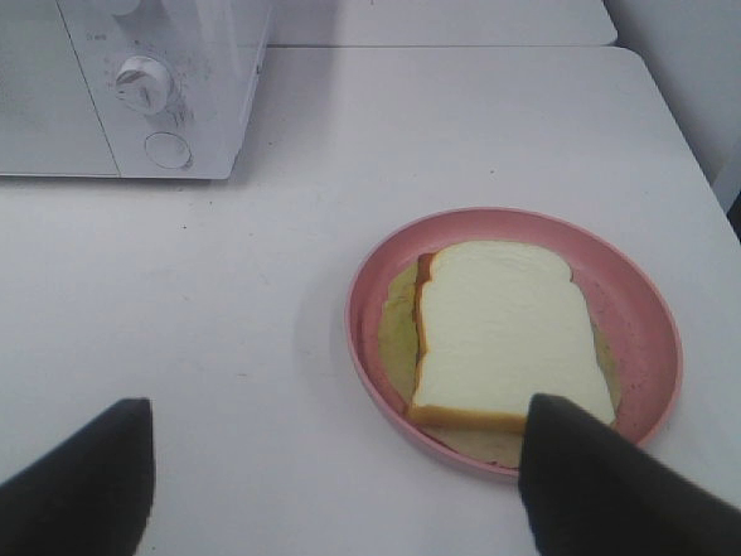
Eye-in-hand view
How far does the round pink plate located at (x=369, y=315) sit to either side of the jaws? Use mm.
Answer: right: 28
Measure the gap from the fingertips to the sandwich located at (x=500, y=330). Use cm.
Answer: 26.9
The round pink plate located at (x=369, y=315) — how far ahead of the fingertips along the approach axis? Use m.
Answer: 0.284
